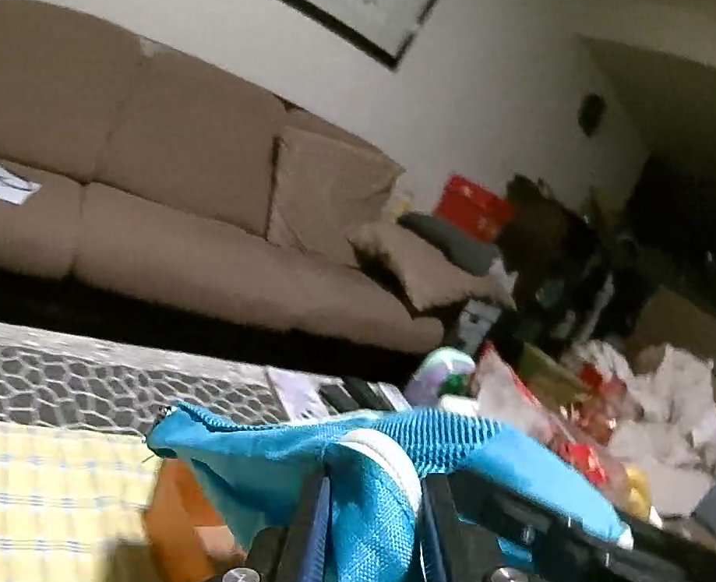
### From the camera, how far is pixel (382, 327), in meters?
Roughly 1.48 meters

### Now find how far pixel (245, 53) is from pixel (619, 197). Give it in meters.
Roughly 3.14 meters

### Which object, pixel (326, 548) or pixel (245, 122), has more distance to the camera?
Pixel (245, 122)

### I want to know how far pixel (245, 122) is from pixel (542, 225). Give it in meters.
Roughly 1.70 meters

